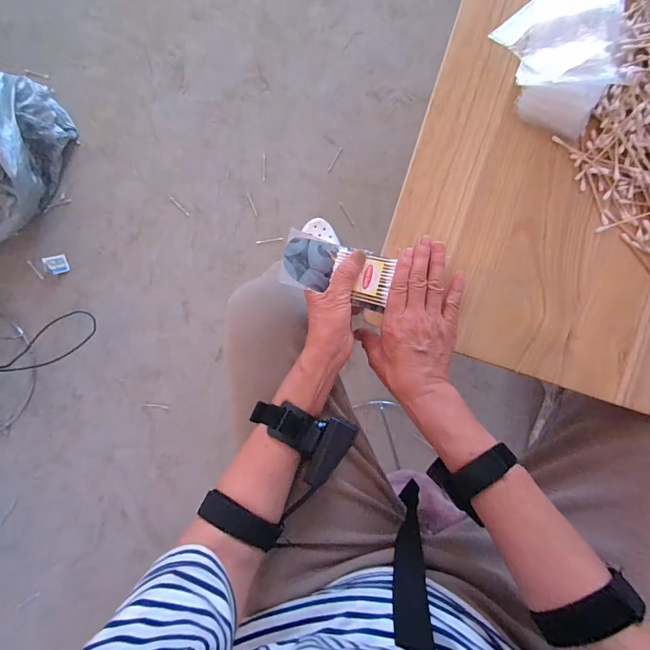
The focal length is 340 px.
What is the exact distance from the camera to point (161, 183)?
3.048 ft

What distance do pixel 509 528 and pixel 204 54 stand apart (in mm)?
1239

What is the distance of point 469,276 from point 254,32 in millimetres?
993

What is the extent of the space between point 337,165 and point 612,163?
659 mm

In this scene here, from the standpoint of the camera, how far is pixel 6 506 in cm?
98.9

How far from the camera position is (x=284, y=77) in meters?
0.889

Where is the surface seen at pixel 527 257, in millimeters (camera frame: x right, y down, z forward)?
(231, -78, 374)

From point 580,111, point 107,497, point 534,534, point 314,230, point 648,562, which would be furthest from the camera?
point 107,497

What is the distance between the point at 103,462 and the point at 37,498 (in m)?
0.222

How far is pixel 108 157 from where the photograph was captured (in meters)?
0.927

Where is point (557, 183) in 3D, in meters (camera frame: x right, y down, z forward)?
(0.268, -0.164, 0.371)

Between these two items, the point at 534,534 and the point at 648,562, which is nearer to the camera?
the point at 534,534

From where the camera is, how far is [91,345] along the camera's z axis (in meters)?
0.932

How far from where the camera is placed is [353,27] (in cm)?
87.6

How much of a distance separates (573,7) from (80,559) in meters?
1.486

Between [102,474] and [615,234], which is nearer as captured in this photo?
[615,234]

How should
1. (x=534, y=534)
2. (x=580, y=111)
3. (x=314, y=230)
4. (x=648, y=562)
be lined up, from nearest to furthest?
(x=534, y=534), (x=580, y=111), (x=648, y=562), (x=314, y=230)

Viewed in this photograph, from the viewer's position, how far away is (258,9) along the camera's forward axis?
894 millimetres

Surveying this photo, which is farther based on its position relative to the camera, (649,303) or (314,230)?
(314,230)

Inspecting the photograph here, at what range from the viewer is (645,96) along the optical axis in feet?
1.083

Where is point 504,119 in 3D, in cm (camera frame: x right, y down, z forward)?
(20.9, -24.0, 37.2)

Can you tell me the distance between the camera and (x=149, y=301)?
93.6 cm

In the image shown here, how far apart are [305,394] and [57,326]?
3.031 ft
